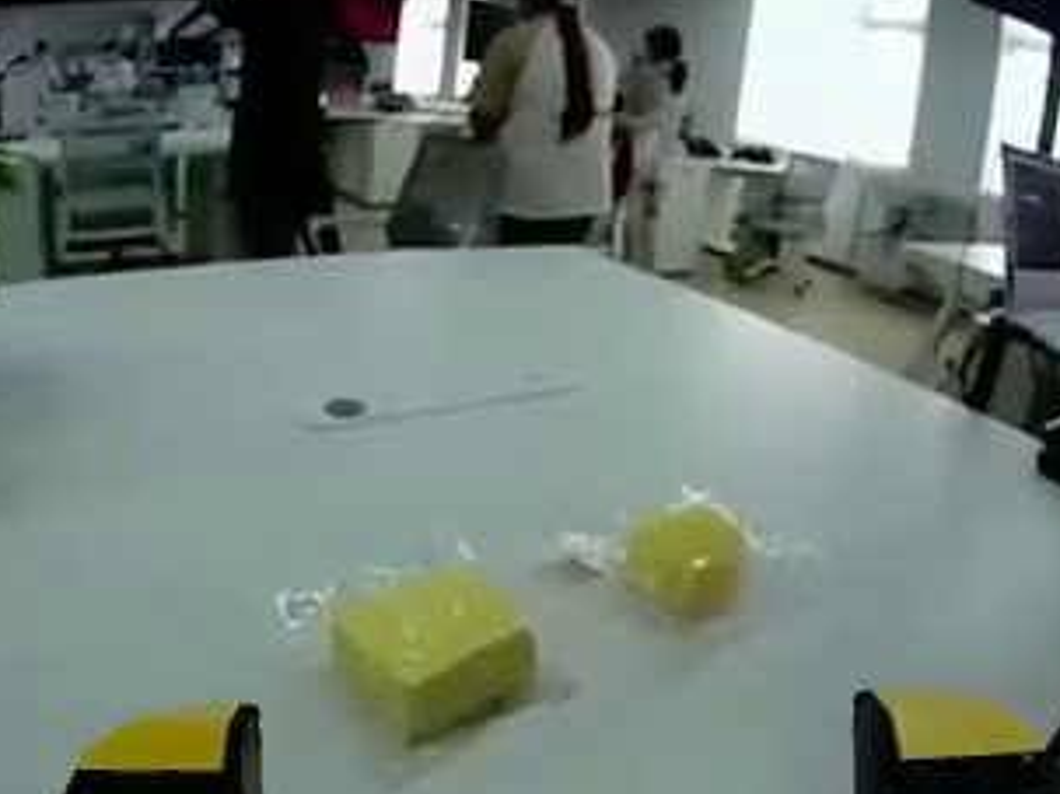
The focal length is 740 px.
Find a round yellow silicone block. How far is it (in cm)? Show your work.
Position in the image: (687, 554)
Edge pixels: (624, 561), (743, 561)
Size in the image = 743 − 624 = 119 px
Physical size ≈ 7.7 cm
Depth = focal length × physical size ÷ size in the image = 740 × 7.7 ÷ 119 = 47.9 cm
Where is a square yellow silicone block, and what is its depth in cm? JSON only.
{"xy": [439, 645], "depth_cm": 34.7}
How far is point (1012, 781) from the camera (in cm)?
6.3
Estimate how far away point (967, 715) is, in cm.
7.8
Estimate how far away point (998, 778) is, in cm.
6.4
